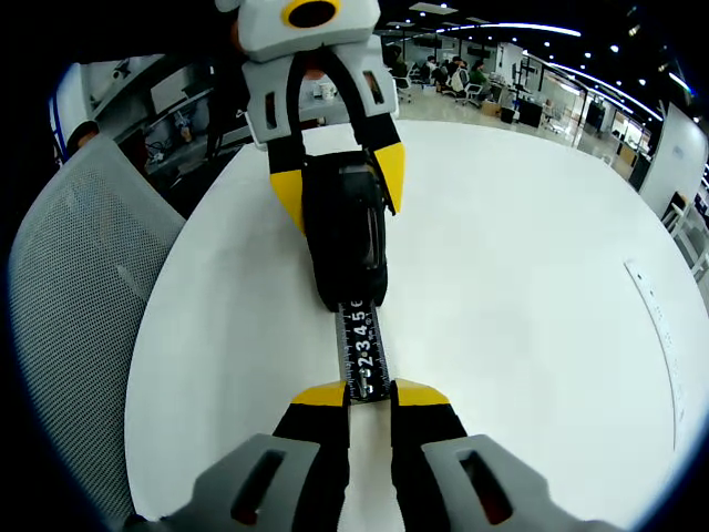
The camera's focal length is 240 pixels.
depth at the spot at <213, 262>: 19.8 centimetres.
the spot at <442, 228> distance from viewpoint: 20.7 centimetres.
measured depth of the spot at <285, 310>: 16.2 centimetres.
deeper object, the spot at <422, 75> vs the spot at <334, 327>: The spot at <422, 75>.
